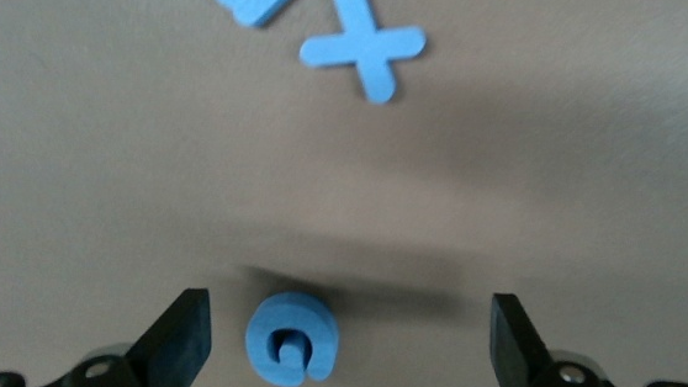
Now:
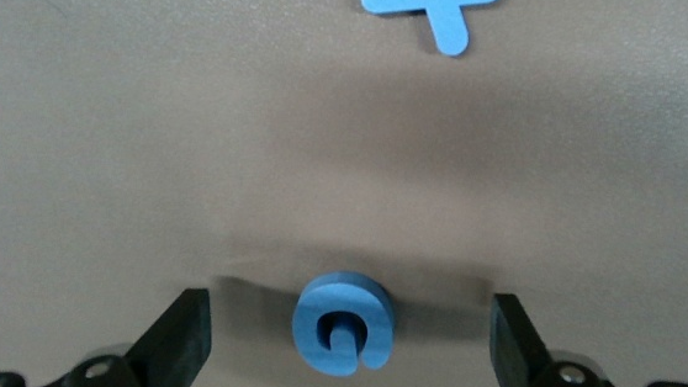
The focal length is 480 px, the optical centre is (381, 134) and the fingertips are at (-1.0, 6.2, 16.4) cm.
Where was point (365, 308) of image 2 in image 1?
[309, 326]
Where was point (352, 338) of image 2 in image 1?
[298, 352]
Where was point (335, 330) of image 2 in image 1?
[284, 345]
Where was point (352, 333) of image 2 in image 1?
[298, 348]
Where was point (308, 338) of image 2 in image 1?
[260, 352]
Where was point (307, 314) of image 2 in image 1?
[258, 331]
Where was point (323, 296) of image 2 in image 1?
[272, 314]
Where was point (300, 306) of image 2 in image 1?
[252, 322]
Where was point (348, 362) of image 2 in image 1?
[295, 375]
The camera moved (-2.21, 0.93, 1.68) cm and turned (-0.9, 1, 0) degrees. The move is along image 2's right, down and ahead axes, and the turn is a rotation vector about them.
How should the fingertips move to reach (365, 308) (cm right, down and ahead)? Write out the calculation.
Match in image 1: (309, 326)
Lens distortion: small
With the camera's turn undone = (309, 326) rotated by (0.9, -1, 0) degrees = (301, 318)
Disparity in x = 301 - 365 = -64 px
Pixels from centre = 301 - 381 = -80 px
Depth = (focal length · move right - pixels from centre · move ahead) / disparity = (480 · (-2.21) - (-80) · 1.68) / (-64) = (-1060.8 - (-134.4)) / (-64) = -926.4 / (-64) = 14.5 cm
Right of the camera = (x - centre x) · depth / focal length = (365 - 381) · 14.5 / 480 = -0.5 cm
Down from the camera = (y - centre y) · depth / focal length = (308 - 134) · 14.5 / 480 = 5.3 cm
From the fingertips = (right, down, depth) - fingertips = (-0.5, 5.3, 14.5) - (-1.0, 6.2, 16.4) = (0.5, -0.9, -1.9) cm
Is that point where the fingertips would close? maybe
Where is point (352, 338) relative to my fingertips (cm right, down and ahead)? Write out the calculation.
Match in image 1: (298, 352)
Lens distortion: small
With the camera's turn undone = (298, 352) rotated by (0.9, -1, 0) degrees = (290, 344)
Disparity in x = 290 - 352 = -62 px
Pixels from centre = 290 - 381 = -91 px
Depth = (focal length · move right - pixels from centre · move ahead) / disparity = (480 · (-2.21) - (-91) · 1.68) / (-62) = (-1060.8 - (-152.88)) / (-62) = -907.92 / (-62) = 14.6 cm
Right of the camera = (x - centre x) · depth / focal length = (352 - 381) · 14.6 / 480 = -0.9 cm
Down from the camera = (y - centre y) · depth / focal length = (338 - 134) · 14.6 / 480 = 6.2 cm
From the fingertips = (right, down, depth) - fingertips = (-0.9, 6.2, 14.6) - (-1.0, 6.2, 16.4) = (0.1, 0.0, -1.8) cm
Is that point where the fingertips would close? yes
